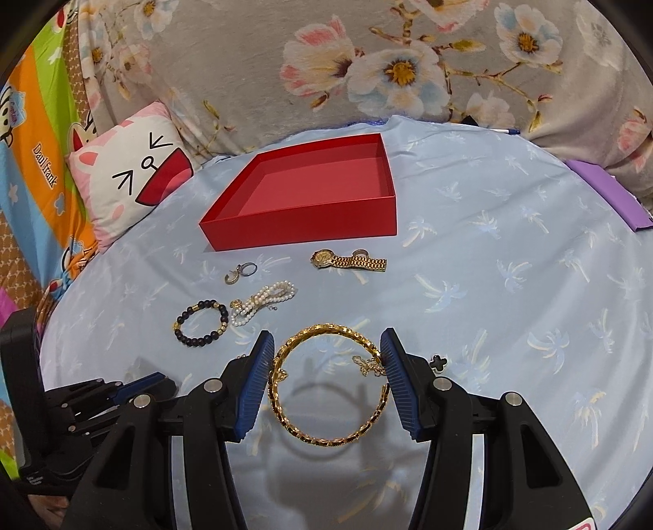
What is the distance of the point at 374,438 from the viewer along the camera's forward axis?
0.451 ft

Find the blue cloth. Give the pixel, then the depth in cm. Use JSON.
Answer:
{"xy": [510, 294], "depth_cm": 18.7}

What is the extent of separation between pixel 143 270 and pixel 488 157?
0.62 metres

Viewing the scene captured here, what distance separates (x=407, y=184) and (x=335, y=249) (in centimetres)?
16.5

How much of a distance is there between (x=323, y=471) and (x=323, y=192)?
353 millimetres

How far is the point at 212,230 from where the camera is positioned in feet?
0.98

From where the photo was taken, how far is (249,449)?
0.14 meters

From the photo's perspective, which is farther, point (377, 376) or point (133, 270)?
point (133, 270)

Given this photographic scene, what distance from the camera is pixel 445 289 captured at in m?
0.21

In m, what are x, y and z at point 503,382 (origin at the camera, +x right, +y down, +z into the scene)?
(0.126, 0.078, 0.138)

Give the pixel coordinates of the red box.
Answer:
(310, 204)

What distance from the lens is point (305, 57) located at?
393 mm

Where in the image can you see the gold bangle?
(329, 387)

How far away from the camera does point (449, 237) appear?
0.828 ft

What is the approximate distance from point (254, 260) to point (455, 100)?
0.54 metres

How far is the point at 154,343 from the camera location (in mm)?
229

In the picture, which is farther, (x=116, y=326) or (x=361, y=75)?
(x=361, y=75)

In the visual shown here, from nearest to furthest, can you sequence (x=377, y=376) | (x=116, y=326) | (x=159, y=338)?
1. (x=377, y=376)
2. (x=159, y=338)
3. (x=116, y=326)

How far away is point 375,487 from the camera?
113 mm

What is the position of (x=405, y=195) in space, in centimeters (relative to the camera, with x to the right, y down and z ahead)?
(10.7, -10.9, 32.6)

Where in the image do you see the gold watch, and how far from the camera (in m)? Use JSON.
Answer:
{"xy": [347, 261], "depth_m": 0.253}
